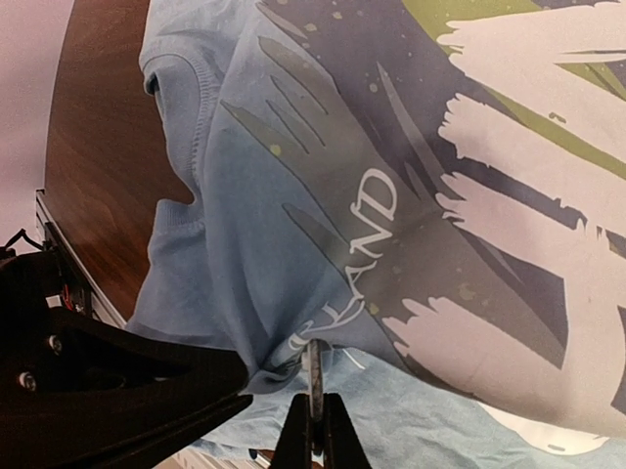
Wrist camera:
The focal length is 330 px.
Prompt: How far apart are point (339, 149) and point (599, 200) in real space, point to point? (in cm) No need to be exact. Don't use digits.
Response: nine centimetres

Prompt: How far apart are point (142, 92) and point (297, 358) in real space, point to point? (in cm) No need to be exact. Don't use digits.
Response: twenty-two centimetres

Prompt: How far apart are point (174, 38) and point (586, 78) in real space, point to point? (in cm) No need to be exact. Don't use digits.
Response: eighteen centimetres

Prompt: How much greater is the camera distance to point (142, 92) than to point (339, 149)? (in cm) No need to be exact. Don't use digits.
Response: ten centimetres

